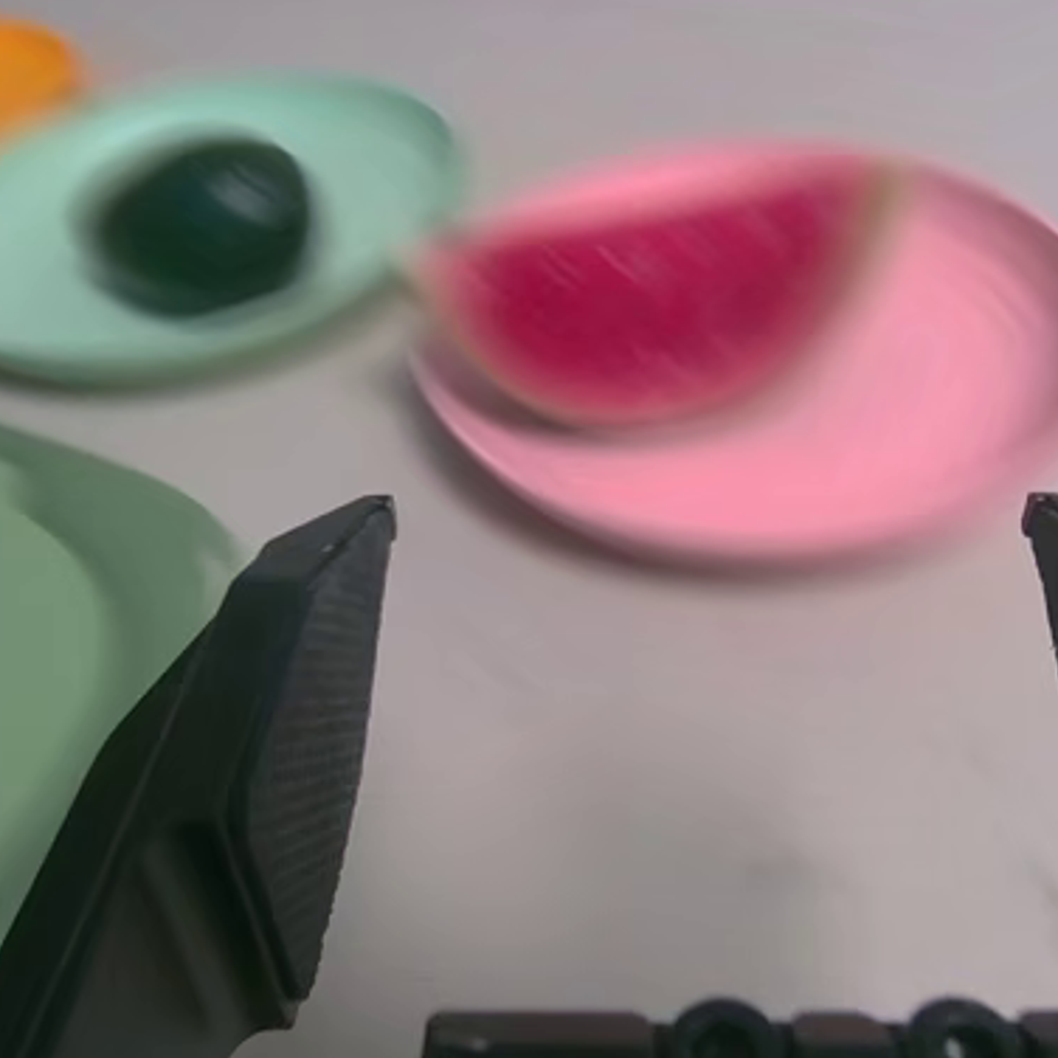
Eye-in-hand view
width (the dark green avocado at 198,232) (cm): 5
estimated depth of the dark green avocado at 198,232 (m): 0.33
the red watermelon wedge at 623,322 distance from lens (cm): 29
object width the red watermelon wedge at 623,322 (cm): 5
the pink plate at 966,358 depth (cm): 32
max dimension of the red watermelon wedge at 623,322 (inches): 4
